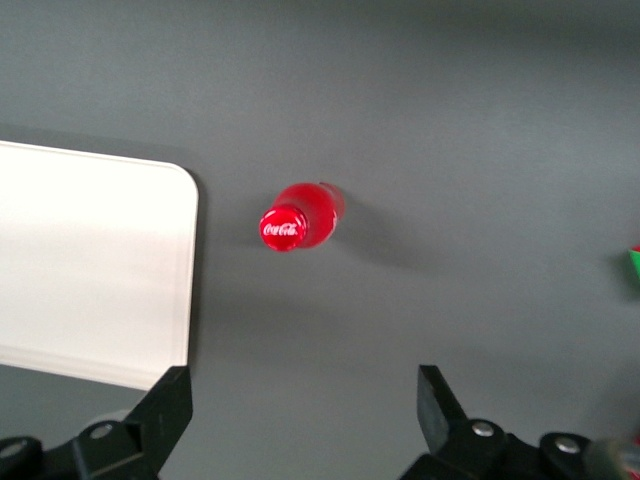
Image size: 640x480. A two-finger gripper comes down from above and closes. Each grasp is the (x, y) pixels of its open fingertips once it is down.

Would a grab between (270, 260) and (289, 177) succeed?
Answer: Yes

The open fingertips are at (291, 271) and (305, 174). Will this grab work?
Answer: Yes

